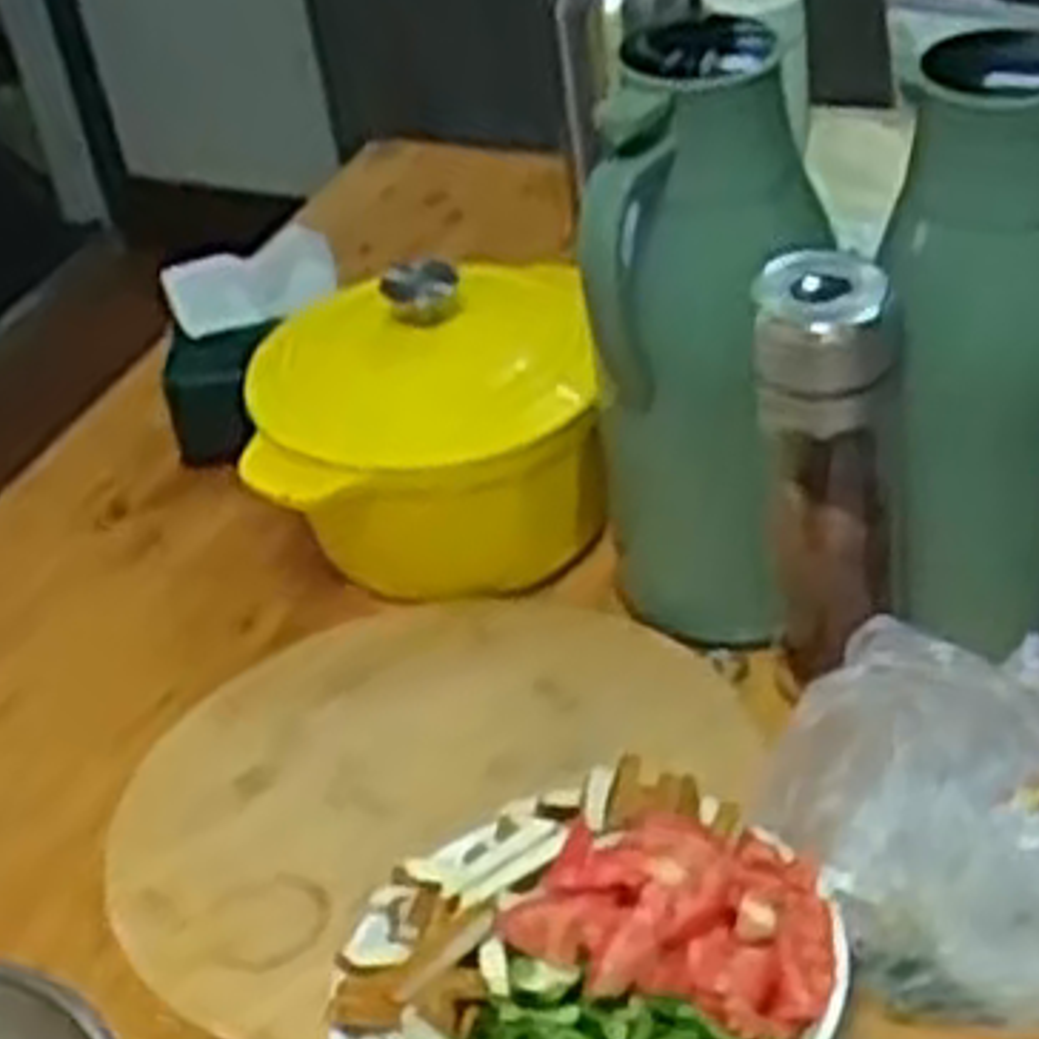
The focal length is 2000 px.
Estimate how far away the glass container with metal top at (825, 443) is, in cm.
97.8
